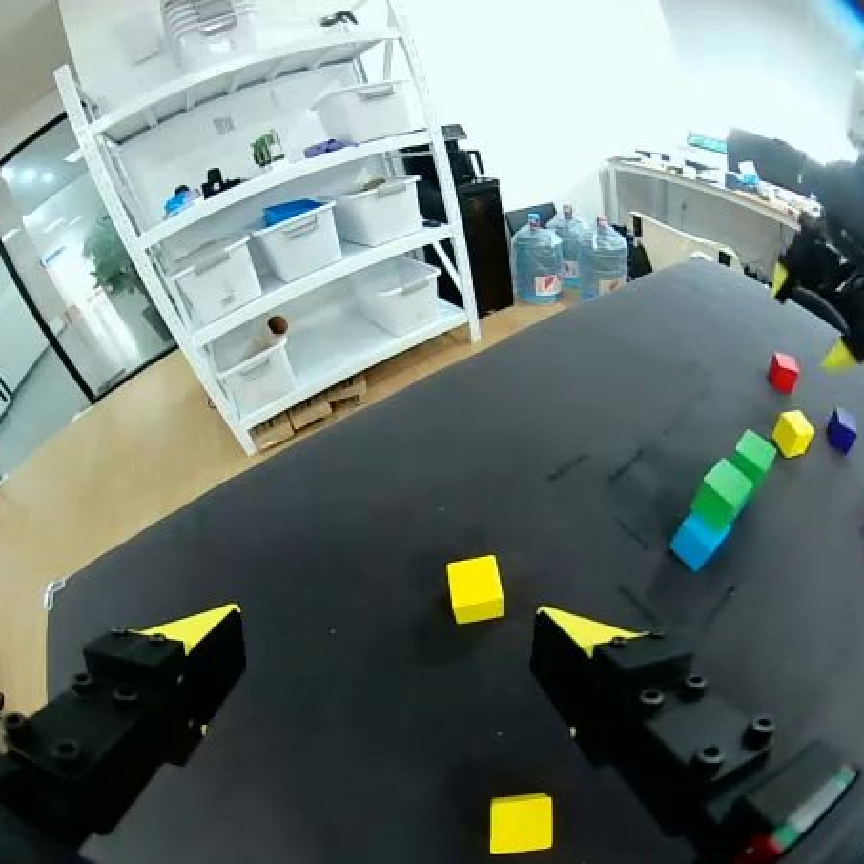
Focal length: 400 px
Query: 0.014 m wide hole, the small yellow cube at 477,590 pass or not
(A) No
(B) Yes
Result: A
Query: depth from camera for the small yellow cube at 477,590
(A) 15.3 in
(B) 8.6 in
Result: B
